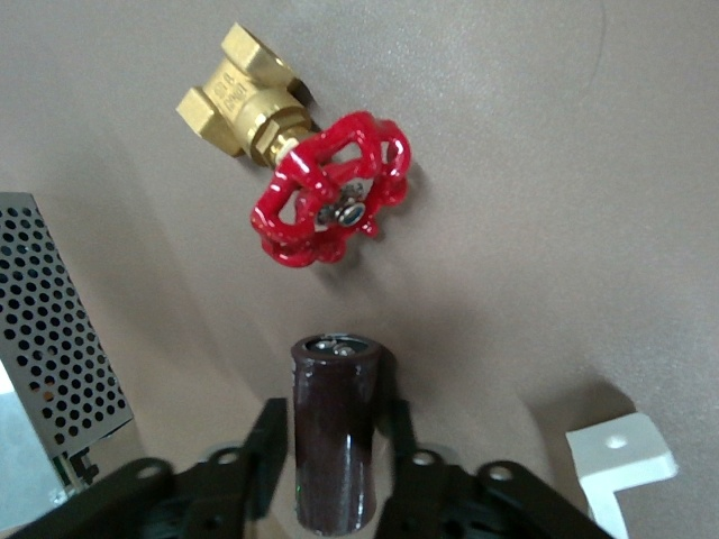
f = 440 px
1. Tell me the distance between the camera and the white bracket at <618, 455>.
a: 0.069 m b: 0.125 m
b: 0.125 m
2. Between the electrolytic capacitor at <336, 438> and the point at <65, 358>, how far is it?
a: 0.064 m b: 0.119 m
b: 0.119 m
3. Farther one, the electrolytic capacitor at <336, 438> or the brass valve at <326, 202>?
a: the electrolytic capacitor b: the brass valve
a: the electrolytic capacitor
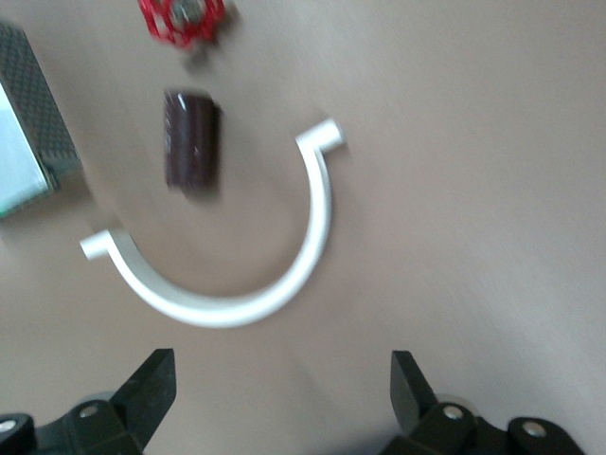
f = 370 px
4. Tell me the distance between the camera and the dark capacitor at <190, 140>.
a: 0.235 m b: 0.122 m
a: 0.235 m
5. Between the point at <197, 285> and the dark capacitor at <190, 140>, how far is it?
a: 0.106 m b: 0.030 m c: 0.056 m
a: 0.106 m
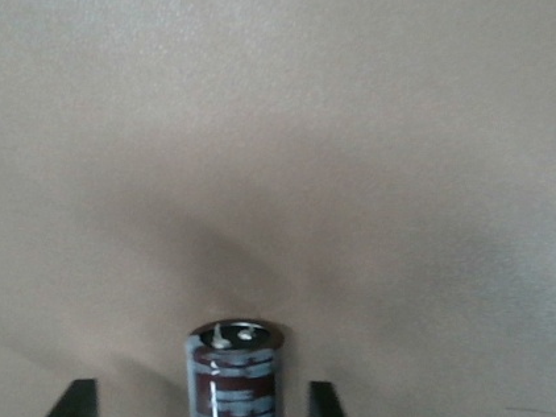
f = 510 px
6. Tell me the distance between the camera and the upright capacitor at <237, 405>.
a: 0.236 m b: 0.090 m c: 0.055 m d: 0.146 m
d: 0.146 m
7. Between the upright capacitor at <237, 405> and the point at <11, 323>, how far is it?
a: 0.086 m b: 0.055 m c: 0.135 m d: 0.212 m
a: 0.086 m
